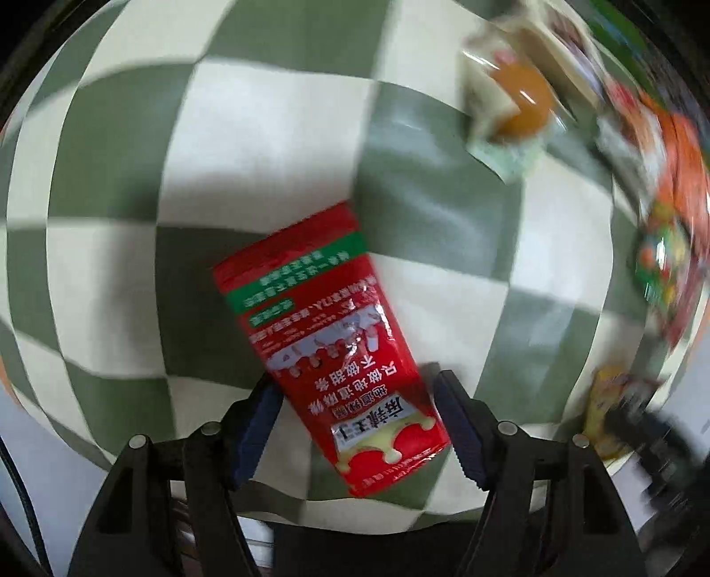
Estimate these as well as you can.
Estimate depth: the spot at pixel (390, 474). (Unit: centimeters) 11.1 cm
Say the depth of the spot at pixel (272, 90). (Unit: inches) 3.1 in
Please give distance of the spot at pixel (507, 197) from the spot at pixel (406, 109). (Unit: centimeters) 5.6 cm
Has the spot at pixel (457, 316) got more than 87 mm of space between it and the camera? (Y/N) Y
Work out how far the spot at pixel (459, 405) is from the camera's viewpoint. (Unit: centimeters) 8.5 cm
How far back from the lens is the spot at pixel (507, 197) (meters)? 0.098 m
